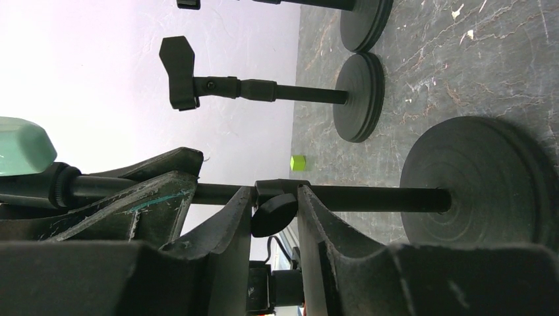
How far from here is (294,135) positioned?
26.74 inches

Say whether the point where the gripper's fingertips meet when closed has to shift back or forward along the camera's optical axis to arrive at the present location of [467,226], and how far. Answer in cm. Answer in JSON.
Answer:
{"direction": "forward", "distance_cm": 2.5}

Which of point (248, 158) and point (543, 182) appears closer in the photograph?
point (543, 182)

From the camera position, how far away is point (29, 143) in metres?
0.10

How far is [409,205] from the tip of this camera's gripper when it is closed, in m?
0.09

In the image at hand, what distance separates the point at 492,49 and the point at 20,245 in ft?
0.78

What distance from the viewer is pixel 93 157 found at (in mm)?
702

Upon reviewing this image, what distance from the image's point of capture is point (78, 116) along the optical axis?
0.68 m

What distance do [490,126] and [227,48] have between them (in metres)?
0.67

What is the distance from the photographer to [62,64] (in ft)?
2.16

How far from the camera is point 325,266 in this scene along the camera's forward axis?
70mm

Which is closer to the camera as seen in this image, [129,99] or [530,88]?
[530,88]

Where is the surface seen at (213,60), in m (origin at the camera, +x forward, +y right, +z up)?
(0.718, -0.164, 0.250)

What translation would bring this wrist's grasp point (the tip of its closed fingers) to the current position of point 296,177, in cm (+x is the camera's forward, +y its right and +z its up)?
(50.3, 4.5, -2.5)

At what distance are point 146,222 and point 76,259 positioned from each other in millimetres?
131

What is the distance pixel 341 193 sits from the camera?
17.0cm

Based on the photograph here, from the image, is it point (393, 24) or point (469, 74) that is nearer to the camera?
point (469, 74)

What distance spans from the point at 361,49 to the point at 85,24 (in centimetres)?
65.7

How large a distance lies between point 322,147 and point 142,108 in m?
0.48

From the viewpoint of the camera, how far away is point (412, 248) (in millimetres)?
34

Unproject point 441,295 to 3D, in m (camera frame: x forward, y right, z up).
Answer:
(0.031, 0.018, -0.015)

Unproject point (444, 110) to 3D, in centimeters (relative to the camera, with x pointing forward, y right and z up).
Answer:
(21.9, 12.9, 3.7)

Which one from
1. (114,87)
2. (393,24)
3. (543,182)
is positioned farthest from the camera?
(114,87)

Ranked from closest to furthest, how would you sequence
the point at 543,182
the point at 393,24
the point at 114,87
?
the point at 543,182, the point at 393,24, the point at 114,87

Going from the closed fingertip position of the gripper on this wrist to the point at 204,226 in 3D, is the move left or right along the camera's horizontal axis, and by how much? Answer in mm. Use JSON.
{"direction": "left", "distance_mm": 22}

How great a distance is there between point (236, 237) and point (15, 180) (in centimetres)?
12.2

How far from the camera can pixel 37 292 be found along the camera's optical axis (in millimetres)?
31
